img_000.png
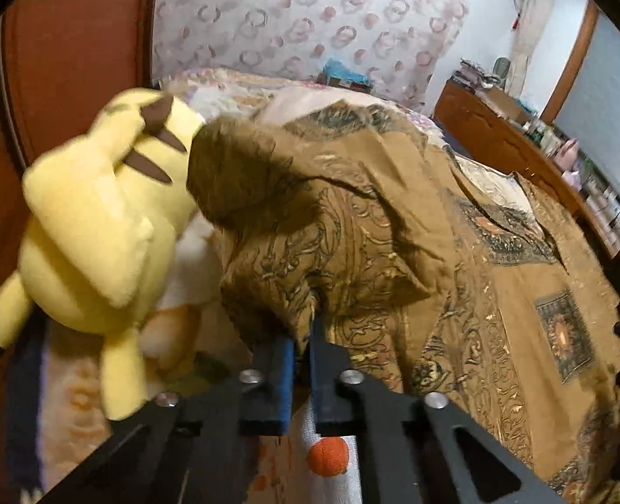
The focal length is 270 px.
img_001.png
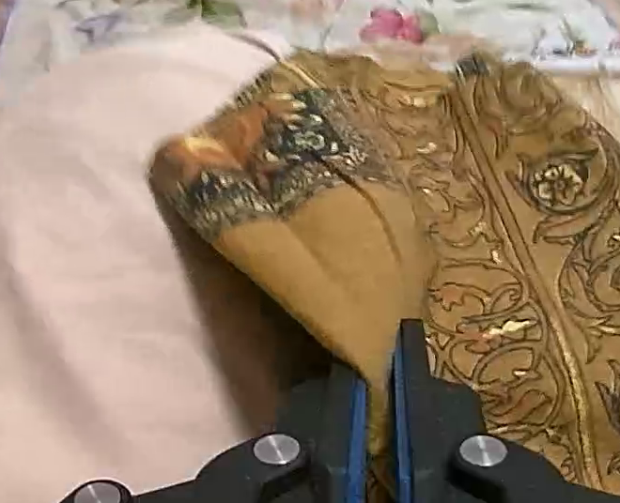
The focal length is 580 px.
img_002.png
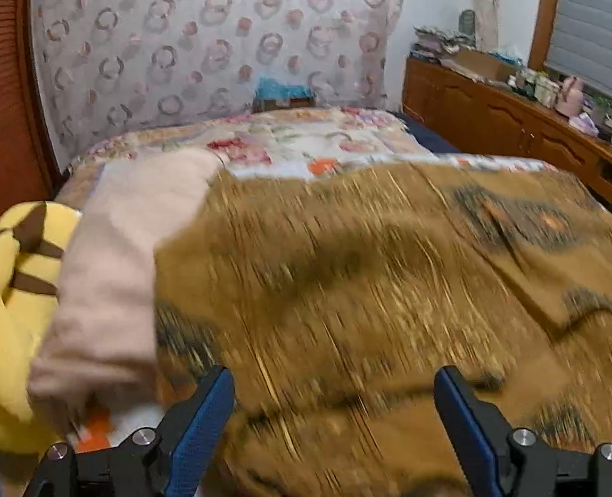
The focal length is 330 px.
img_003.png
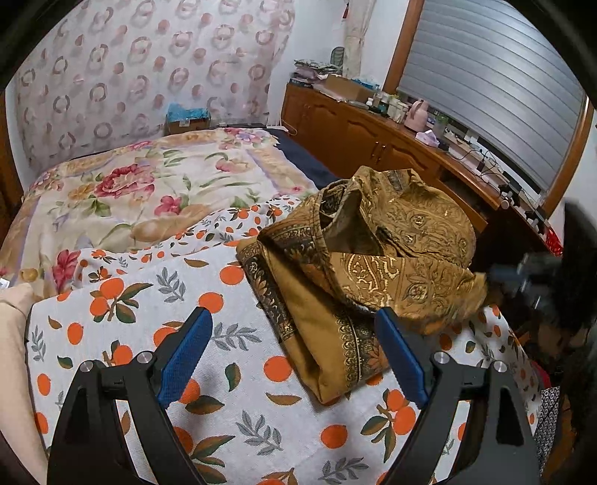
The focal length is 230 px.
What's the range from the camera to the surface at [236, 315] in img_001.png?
14.5cm.

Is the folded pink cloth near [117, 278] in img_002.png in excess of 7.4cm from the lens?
Yes

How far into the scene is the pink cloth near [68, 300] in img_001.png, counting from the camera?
About 14.7cm.

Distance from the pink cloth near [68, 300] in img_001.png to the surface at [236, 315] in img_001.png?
roughly 4.7cm

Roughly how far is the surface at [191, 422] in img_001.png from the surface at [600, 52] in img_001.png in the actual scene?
Roughly 81.2cm in a straight line.

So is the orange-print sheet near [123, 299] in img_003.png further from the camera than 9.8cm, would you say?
Yes

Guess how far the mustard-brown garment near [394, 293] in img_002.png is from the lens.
I'd say 19.8cm.

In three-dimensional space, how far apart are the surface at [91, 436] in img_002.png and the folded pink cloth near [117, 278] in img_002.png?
They're about 9.3cm apart.

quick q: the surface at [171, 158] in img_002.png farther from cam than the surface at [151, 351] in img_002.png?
Yes

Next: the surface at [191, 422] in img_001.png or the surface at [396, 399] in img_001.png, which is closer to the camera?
That would be the surface at [396, 399] in img_001.png.

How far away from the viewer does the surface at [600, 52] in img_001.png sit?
About 72.5cm.

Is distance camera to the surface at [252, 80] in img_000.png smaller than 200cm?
Yes

